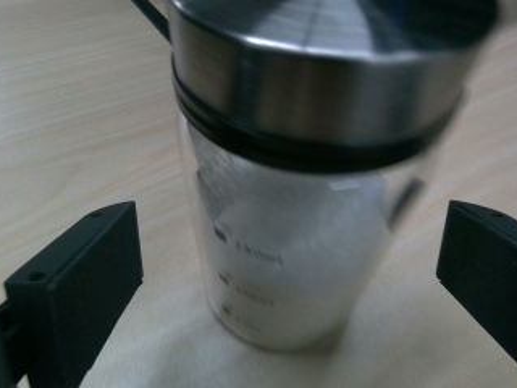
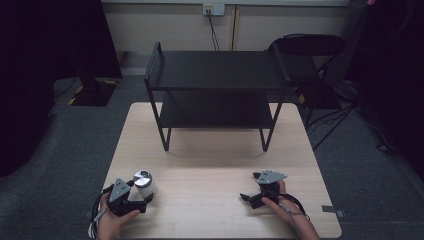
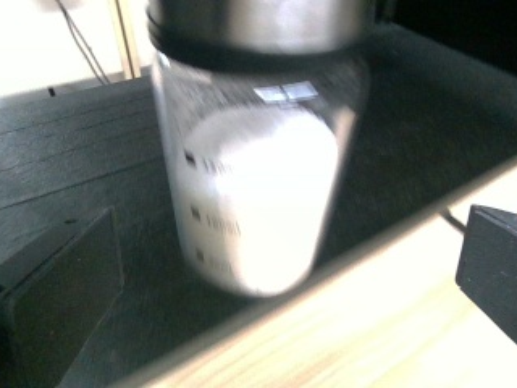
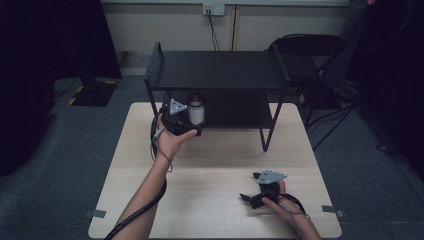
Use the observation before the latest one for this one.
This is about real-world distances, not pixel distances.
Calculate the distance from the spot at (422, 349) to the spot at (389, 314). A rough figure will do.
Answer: about 34 mm
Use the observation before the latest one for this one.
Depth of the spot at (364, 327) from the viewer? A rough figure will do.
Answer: about 284 mm
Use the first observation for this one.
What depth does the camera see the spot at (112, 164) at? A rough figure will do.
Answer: about 183 mm
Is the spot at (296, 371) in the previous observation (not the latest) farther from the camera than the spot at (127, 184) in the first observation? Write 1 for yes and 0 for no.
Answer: 1
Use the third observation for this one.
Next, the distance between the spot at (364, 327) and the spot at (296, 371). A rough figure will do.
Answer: about 68 mm
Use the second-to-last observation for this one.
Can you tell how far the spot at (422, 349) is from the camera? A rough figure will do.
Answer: about 272 mm
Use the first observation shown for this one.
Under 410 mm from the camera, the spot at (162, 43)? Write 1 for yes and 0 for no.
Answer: 1
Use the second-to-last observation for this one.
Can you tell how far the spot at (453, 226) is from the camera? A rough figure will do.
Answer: about 372 mm
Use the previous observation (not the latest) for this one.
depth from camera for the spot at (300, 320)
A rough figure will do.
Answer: about 285 mm
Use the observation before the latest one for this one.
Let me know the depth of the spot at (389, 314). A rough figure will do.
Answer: about 293 mm
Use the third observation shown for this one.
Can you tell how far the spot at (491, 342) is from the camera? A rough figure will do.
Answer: about 278 mm
